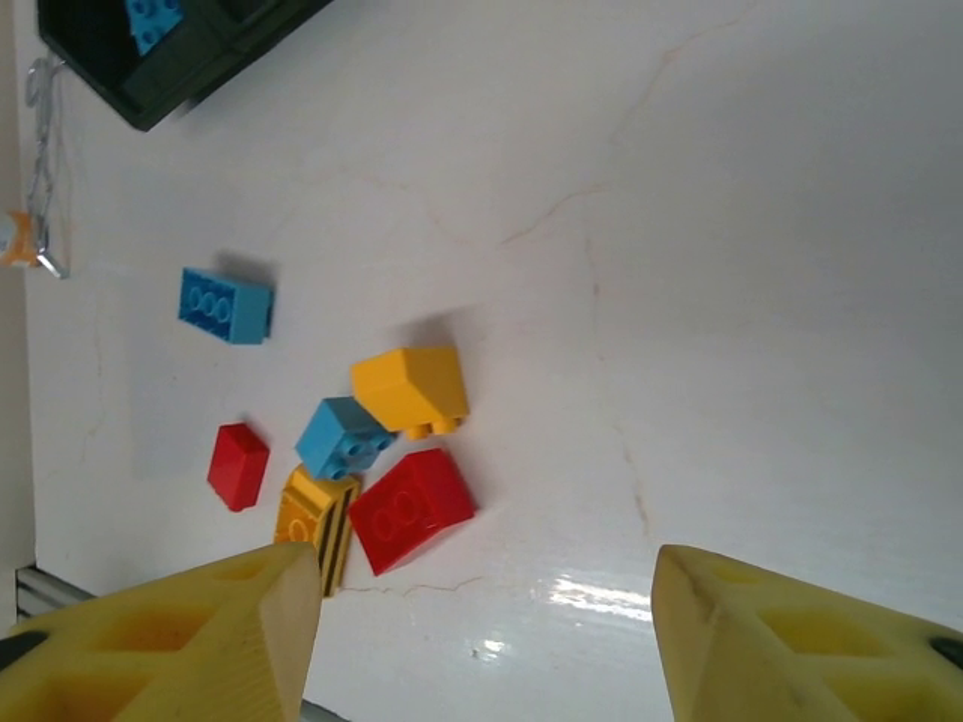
Q: A scanner reads this picture one horizontal line at a time, beginning with the bottom line. Which of the red lego at (419, 500) or the orange lego at (410, 387) does it reach first?
A: the red lego
Q: If a level laser beam moves downward across the image from its top, which of the red lego at (419, 500) or the orange lego at (410, 387) does it cross first?
A: the orange lego
